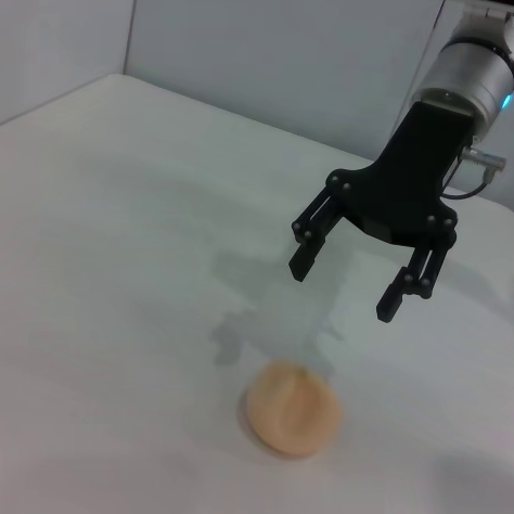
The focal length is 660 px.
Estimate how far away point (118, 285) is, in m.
0.532
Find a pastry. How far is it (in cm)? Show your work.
Position in the image: (292, 408)
Edge pixels: (256, 379), (328, 443)
Span in pixels = √((328 − 256)² + (443 − 379)²) = 96 px
Real span ≈ 6.7 cm
Distance = focal length × real span ÷ span in pixels = 660 × 6.7 ÷ 96 = 46.1 cm
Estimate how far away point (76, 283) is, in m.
0.521
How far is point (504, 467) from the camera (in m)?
0.472
